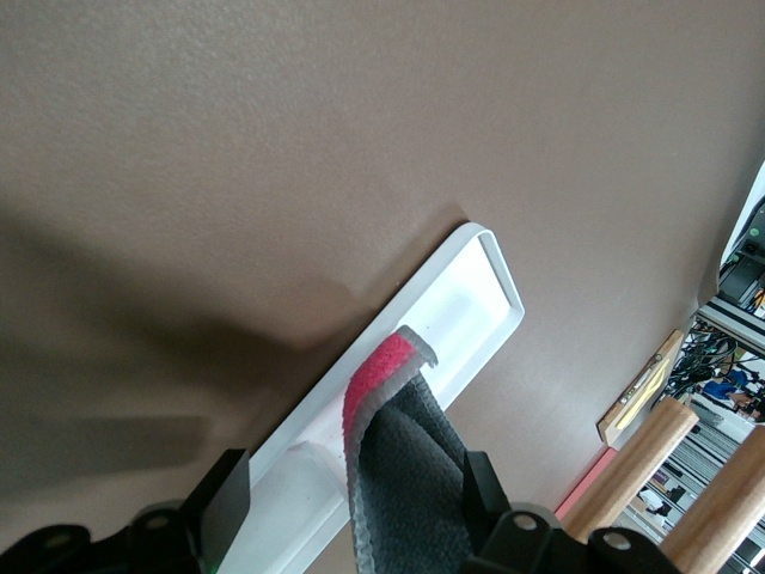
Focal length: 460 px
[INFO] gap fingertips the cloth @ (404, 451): 3 centimetres
